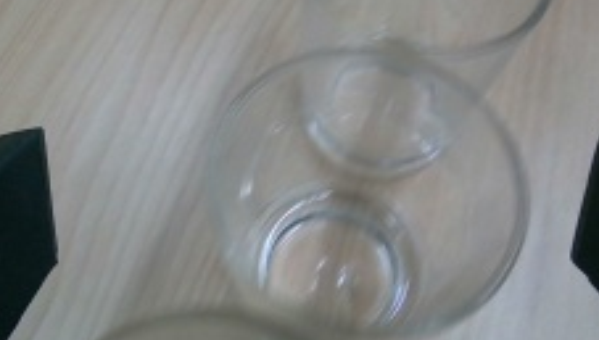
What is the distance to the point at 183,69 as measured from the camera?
0.244 meters

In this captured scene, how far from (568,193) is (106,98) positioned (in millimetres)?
189

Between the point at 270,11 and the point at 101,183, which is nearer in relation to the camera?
the point at 101,183

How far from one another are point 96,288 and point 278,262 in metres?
0.066

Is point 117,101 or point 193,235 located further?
point 117,101

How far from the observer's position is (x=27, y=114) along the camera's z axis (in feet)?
0.757

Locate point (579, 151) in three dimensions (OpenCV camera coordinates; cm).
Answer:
(11.1, -0.8, 23.5)

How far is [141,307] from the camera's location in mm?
200

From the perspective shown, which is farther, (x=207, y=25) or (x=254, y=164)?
(x=207, y=25)

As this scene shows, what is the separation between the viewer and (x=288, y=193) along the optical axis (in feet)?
0.722

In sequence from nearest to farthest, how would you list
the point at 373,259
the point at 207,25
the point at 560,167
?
the point at 373,259 < the point at 560,167 < the point at 207,25

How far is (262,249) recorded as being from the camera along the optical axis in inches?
8.29

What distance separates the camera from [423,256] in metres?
0.211

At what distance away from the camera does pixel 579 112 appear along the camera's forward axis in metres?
0.244

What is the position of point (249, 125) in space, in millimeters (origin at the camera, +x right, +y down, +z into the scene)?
(-21, -19, 234)

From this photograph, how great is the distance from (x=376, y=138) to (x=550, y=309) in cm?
8.6

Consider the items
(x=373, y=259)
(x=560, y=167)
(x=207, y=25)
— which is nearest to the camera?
(x=373, y=259)

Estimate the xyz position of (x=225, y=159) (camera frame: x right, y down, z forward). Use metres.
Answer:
(-0.030, -0.004, 0.227)

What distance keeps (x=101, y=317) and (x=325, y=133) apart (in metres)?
0.109

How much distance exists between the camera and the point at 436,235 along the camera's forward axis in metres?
0.216

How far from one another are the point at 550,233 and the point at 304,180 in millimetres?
93

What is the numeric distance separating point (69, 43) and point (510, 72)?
0.195 meters

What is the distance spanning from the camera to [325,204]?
0.716ft
